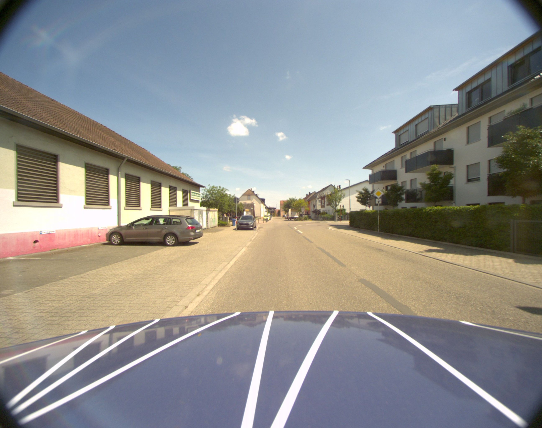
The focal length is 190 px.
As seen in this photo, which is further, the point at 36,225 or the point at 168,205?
the point at 168,205

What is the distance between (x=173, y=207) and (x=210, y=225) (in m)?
4.19

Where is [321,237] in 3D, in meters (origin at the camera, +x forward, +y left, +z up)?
(12.63, -3.30, -1.43)

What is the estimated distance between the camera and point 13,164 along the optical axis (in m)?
6.67

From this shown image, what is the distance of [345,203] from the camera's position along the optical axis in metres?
41.8

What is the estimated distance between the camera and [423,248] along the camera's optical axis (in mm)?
8952

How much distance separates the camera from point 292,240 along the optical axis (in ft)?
37.9

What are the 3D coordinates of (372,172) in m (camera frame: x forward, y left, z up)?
(23.63, -12.42, 5.45)

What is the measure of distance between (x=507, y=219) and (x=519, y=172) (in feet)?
5.93

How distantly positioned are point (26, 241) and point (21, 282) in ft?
12.7

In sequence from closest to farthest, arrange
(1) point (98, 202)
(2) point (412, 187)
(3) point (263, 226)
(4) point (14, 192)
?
(4) point (14, 192)
(1) point (98, 202)
(2) point (412, 187)
(3) point (263, 226)

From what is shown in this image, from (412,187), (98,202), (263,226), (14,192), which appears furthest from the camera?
(263,226)

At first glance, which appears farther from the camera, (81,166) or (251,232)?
(251,232)

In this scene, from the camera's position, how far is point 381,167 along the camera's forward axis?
972 inches

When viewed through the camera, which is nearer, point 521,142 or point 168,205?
point 521,142

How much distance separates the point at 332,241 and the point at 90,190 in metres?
13.0

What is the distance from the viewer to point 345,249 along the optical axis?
8488 millimetres

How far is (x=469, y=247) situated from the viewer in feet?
28.1

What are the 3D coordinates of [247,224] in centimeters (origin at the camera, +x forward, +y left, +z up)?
(1875, 241, -87)

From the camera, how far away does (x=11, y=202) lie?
6.63 metres

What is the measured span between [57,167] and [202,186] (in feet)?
46.5

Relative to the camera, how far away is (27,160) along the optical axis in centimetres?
716

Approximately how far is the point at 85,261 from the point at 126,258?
47.3 inches
